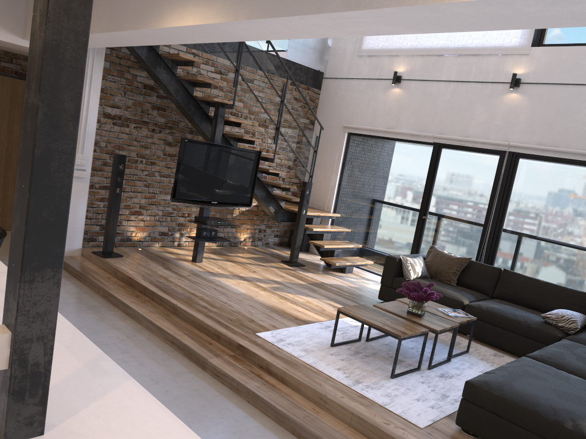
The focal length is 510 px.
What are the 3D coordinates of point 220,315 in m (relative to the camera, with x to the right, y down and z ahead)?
(-0.66, 0.81, 4.63)

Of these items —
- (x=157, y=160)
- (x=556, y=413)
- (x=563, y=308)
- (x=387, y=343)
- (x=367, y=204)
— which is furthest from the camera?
(x=367, y=204)

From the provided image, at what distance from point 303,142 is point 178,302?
3.18 meters

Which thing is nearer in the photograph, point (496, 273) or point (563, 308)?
point (563, 308)

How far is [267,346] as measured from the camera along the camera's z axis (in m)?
4.10

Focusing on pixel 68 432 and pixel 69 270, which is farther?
pixel 69 270

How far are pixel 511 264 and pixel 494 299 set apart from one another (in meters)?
0.84

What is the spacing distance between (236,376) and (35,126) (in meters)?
2.86

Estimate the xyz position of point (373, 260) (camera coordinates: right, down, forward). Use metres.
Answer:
(1.23, 0.51, 7.68)

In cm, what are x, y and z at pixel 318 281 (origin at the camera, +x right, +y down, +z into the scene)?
(33, 70, 657)

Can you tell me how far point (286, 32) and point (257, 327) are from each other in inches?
102

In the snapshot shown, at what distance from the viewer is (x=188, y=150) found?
5.78m

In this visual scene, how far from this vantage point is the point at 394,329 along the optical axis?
3.96 m

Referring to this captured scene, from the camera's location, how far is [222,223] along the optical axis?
244 inches

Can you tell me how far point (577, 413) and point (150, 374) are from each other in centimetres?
280

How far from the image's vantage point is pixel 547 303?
538 centimetres

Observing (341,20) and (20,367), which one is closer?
(20,367)

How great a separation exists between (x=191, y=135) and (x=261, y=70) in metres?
1.36

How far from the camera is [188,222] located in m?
7.15

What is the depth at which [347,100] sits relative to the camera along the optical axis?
8020 mm

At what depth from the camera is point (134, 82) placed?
242 inches

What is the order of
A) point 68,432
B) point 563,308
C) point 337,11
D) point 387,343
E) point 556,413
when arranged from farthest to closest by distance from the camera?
1. point 563,308
2. point 387,343
3. point 556,413
4. point 337,11
5. point 68,432

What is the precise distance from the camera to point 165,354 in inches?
161
